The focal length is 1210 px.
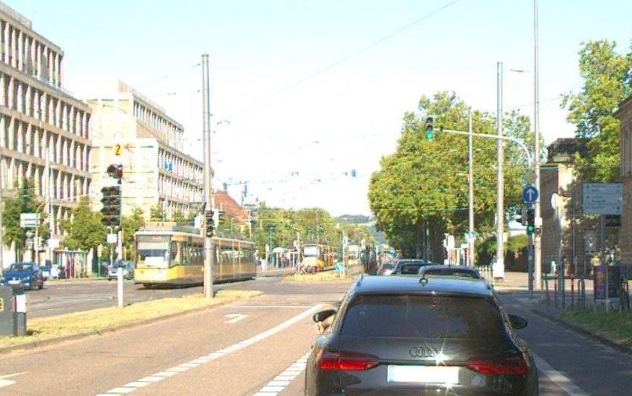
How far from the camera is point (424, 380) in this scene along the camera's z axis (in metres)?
8.73

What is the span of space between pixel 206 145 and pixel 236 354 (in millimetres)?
26185

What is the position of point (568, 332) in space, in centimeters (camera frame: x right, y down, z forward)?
(561, 283, 2642)

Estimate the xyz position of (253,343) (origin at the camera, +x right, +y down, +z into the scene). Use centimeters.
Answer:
(-115, 256, 2233)

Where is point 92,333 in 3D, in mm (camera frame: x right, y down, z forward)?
(-4267, 2476, 23535)

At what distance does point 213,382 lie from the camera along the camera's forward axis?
15458 millimetres

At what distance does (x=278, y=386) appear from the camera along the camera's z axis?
1498 cm

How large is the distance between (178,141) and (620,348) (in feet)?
86.9

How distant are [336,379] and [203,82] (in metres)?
37.4

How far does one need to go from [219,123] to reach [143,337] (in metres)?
31.8

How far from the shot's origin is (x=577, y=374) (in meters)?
17.0

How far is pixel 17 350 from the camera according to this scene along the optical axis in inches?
777

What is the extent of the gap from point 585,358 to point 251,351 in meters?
5.60

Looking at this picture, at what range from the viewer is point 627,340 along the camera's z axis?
2186 cm

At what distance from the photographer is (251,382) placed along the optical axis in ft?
50.7

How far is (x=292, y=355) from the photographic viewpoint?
19.9m

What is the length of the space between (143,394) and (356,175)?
45.3 metres

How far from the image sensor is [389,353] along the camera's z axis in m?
8.64
